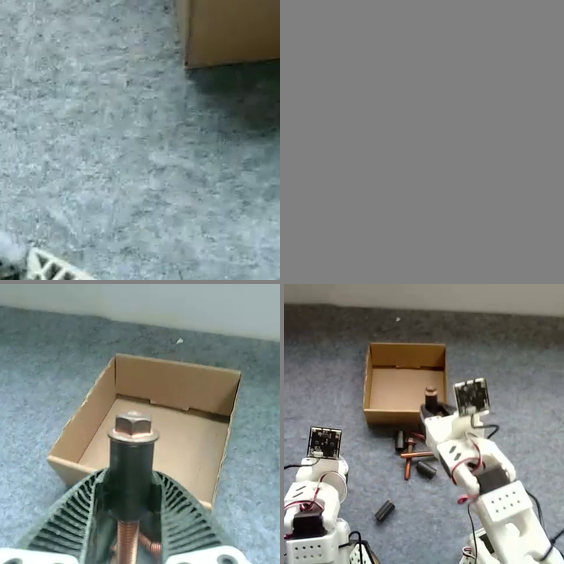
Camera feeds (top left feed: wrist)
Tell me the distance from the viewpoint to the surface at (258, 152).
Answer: 18.9 cm
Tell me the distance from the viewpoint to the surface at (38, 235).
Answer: 17.9 cm
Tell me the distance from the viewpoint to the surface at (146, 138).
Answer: 19.3 cm
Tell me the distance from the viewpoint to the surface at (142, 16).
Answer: 21.7 cm
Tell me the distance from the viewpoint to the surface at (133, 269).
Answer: 17.3 cm
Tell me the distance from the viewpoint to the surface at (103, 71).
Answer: 20.7 cm
